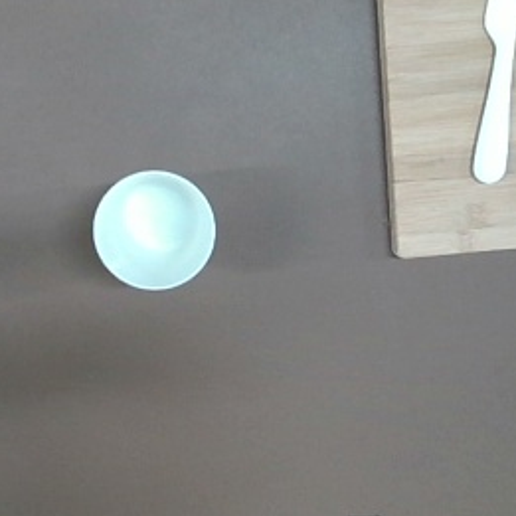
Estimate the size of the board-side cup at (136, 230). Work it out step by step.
Real span: about 7.9 cm
Edge pixels: (91, 230), (214, 230)
Span in the image = 214 - 91 = 123 px
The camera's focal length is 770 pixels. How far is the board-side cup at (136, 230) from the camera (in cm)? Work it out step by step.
Distance = focal length * real span / span in the image = 770 * 7.9 / 123 = 49.5 cm
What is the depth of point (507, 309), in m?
0.567
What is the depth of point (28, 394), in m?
0.587
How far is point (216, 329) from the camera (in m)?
0.576
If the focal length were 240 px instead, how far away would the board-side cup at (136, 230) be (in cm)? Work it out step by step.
Distance = focal length * real span / span in the image = 240 * 7.9 / 123 = 15.4 cm
